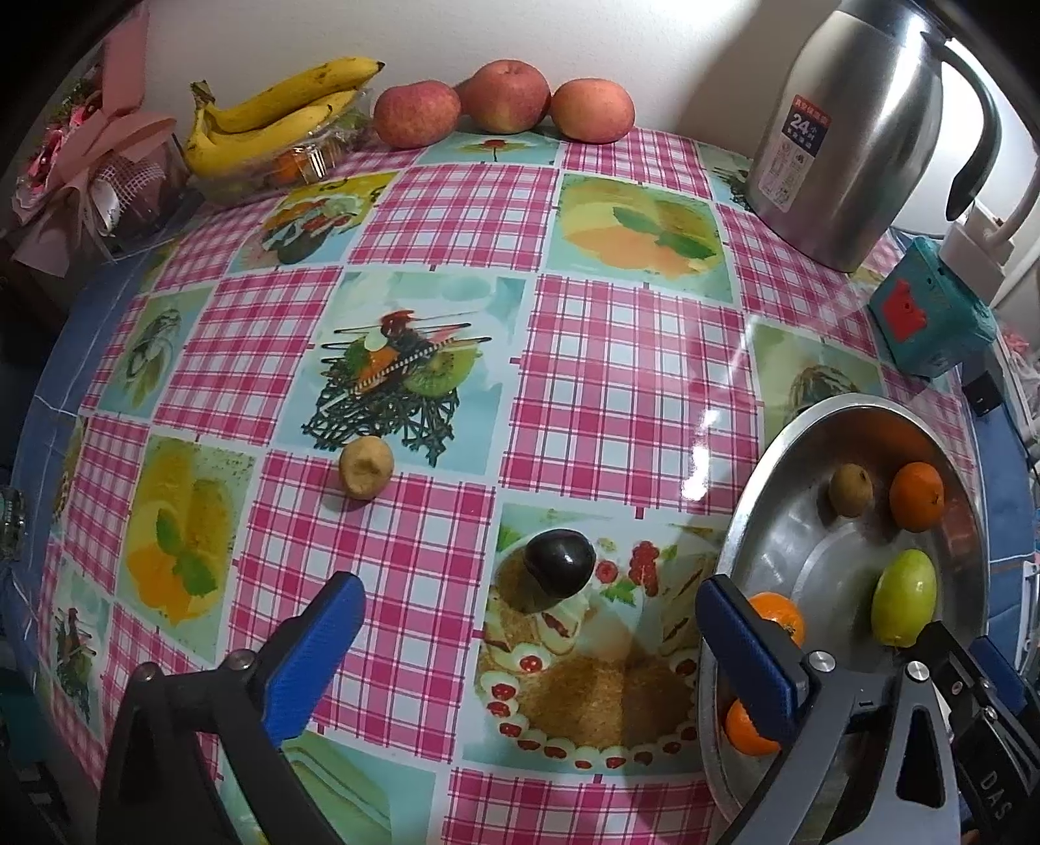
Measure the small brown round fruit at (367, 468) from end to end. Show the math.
True span ≈ 2.4 cm
Opposite edges: (356, 439), (377, 494)
Apparent span = √((377 − 356)² + (494 − 439)²) = 59 px
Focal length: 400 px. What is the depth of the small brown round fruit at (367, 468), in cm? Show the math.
Distance from the camera = focal length × true span / apparent span = 400 × 2.4 / 59 = 16.3 cm
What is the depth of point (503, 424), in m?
0.18
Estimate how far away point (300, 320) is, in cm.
20.1
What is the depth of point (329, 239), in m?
0.22
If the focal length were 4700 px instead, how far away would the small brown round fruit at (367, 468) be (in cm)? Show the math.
Distance from the camera = focal length × true span / apparent span = 4700 × 2.4 / 59 = 191.2 cm
